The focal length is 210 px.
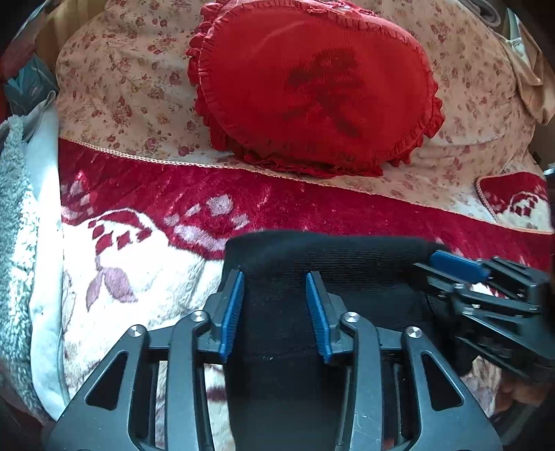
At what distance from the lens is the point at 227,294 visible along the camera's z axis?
0.320 ft

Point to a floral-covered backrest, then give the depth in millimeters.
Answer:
[132, 87], 300 millimeters

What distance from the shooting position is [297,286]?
127mm

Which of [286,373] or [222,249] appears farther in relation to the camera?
[222,249]

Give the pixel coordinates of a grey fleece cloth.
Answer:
(17, 226)

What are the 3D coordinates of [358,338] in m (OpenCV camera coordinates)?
(0.030, 0.040, 0.066)

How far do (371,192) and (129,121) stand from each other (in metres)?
0.485

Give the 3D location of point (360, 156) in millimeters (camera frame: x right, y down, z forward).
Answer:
(133, -109, 301)

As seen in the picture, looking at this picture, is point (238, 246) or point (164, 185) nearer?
point (238, 246)

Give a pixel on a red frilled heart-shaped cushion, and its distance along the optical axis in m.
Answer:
(312, 87), 0.229 m

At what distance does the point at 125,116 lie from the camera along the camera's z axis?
0.328 metres

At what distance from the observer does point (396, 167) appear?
0.371 meters

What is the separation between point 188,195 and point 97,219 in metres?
0.147

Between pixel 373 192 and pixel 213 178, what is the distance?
23.2cm

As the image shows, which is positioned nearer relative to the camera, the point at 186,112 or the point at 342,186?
the point at 342,186

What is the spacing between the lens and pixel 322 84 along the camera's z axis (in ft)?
0.741

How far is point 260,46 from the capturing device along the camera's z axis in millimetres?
197

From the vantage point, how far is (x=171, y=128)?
1.150 feet

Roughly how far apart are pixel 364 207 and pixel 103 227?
13.03 inches

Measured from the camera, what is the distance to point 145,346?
0.061m
